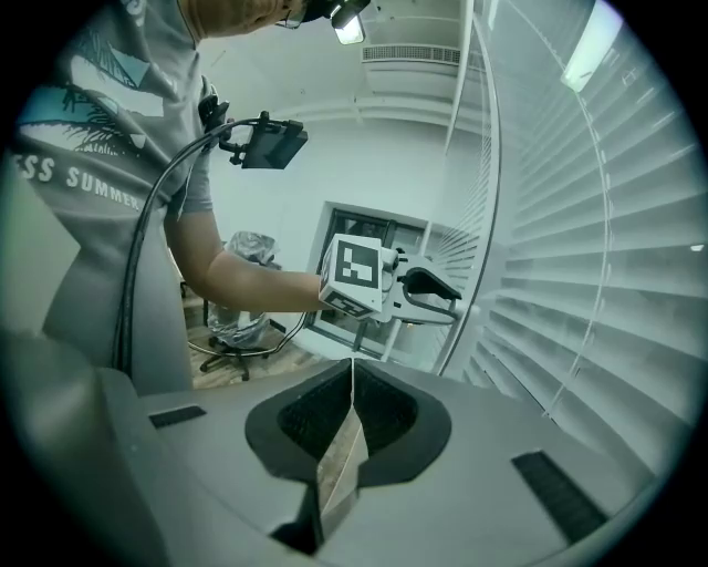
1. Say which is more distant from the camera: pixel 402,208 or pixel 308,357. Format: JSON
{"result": "pixel 308,357"}
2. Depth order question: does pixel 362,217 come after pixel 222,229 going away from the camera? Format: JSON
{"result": false}
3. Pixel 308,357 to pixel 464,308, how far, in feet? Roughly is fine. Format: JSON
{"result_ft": 6}
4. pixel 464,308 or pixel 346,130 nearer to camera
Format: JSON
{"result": "pixel 464,308"}
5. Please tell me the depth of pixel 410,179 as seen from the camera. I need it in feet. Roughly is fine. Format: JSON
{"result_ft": 5}
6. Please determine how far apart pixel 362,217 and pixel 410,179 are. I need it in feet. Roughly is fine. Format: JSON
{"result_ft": 2}
